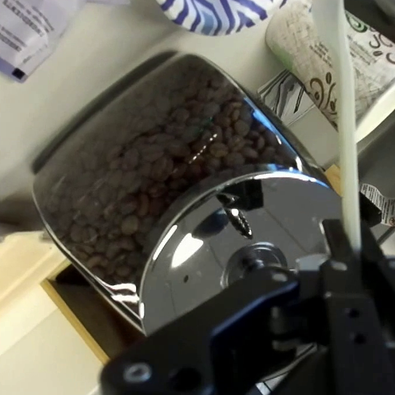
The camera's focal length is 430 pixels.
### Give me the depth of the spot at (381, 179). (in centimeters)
The camera is 52.4 cm from the spot at (381, 179).

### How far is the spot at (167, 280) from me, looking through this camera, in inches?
Roughly 8.4 in from the viewpoint.

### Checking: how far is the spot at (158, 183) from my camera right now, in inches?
The spot at (158, 183) sits about 8.8 in away.

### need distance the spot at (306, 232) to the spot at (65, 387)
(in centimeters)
43.4 cm or so.

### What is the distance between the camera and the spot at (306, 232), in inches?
9.0 in from the camera.

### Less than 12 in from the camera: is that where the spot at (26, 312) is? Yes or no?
No.

